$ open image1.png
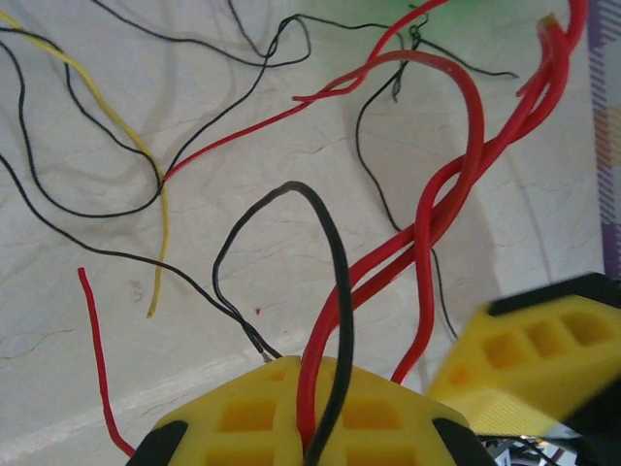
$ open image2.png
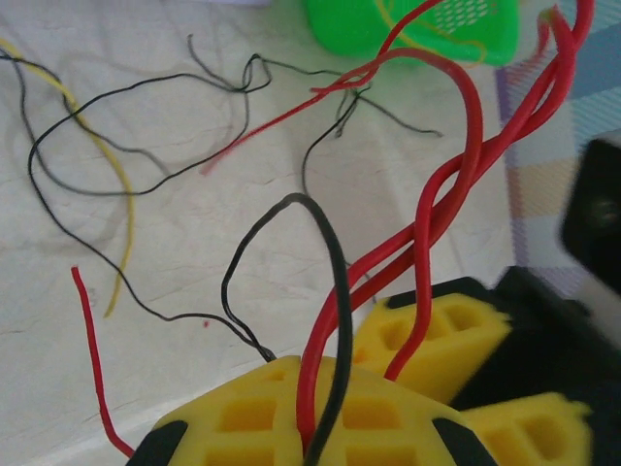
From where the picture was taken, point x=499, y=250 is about 57.0 centimeters away.
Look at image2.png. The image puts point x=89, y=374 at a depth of 23.1 centimeters.
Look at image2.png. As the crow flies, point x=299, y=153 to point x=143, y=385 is 22.0 centimeters.
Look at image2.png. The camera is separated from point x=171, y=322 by 26.3 centimeters.
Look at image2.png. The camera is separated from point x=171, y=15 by 27.6 centimeters.
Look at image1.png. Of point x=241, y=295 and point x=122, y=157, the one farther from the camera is point x=241, y=295.
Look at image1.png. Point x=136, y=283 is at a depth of 22.1 centimeters.
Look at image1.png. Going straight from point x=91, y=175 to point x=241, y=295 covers 11.4 centimeters.
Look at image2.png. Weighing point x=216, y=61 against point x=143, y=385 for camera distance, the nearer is point x=143, y=385.
